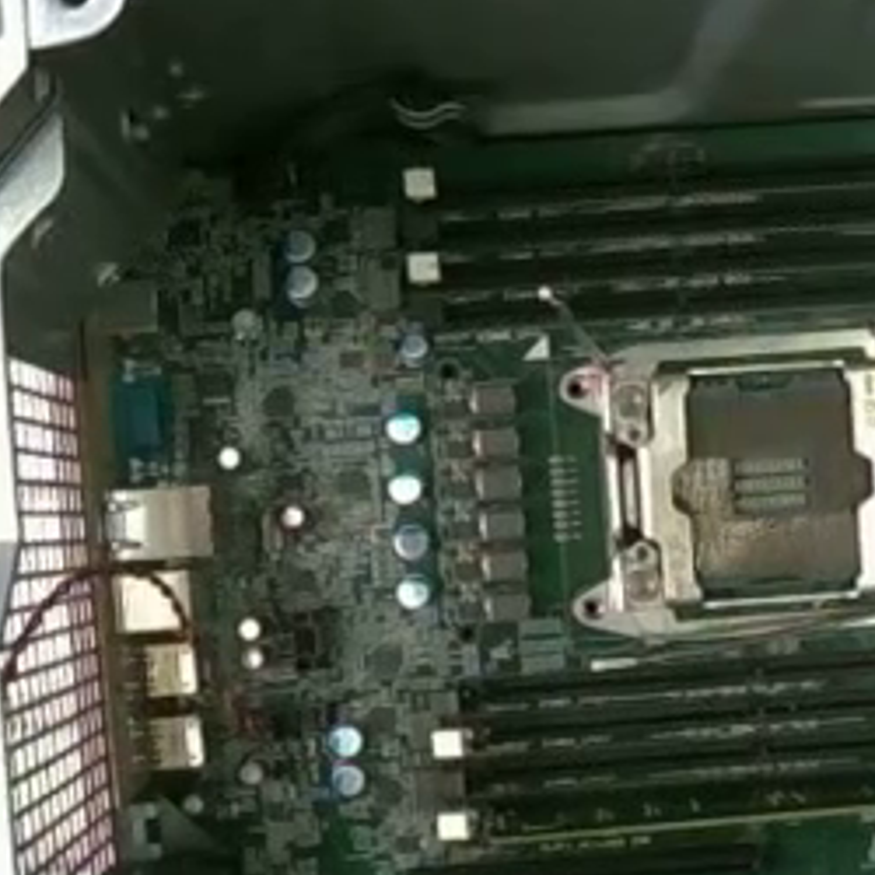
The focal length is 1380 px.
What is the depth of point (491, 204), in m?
0.339
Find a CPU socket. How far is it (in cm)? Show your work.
Pixel: (768, 463)
Endpoints: (757, 340), (774, 616)
Apparent size = sqrt((774 - 757)^2 + (616 - 340)^2) = 277 px
True size ≈ 7.0 cm
Depth = focal length * true size / apparent size = 1380 * 7.0 / 277 = 34.9 cm
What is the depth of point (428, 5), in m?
0.239
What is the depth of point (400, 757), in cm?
35.2
